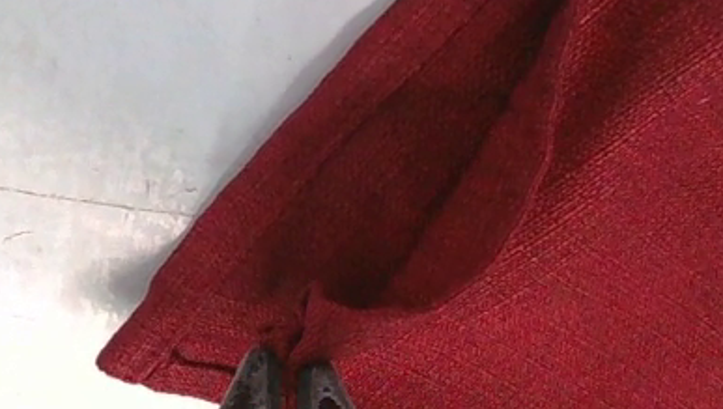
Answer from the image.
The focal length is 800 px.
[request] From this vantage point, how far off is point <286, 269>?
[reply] Roughly 148 millimetres from the viewpoint.
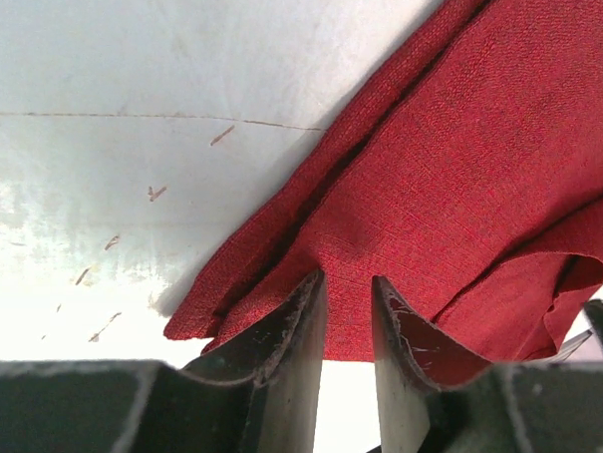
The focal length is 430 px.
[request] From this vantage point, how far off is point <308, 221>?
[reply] Roughly 123 millimetres from the viewpoint.
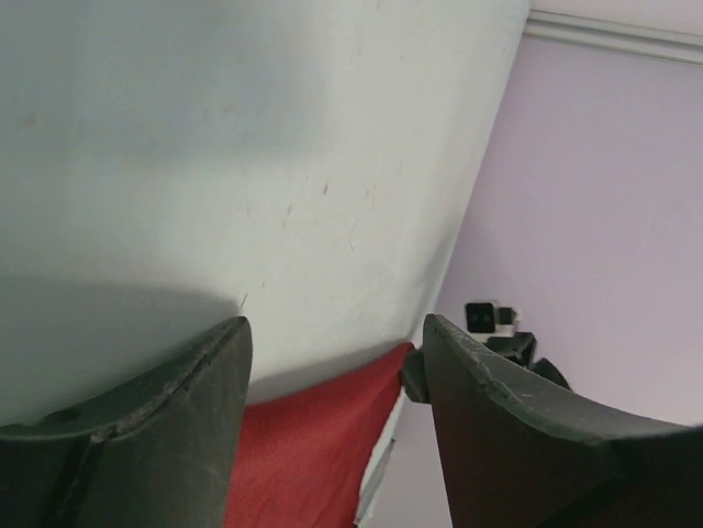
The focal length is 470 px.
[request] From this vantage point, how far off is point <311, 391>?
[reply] Roughly 239 millimetres from the viewpoint.
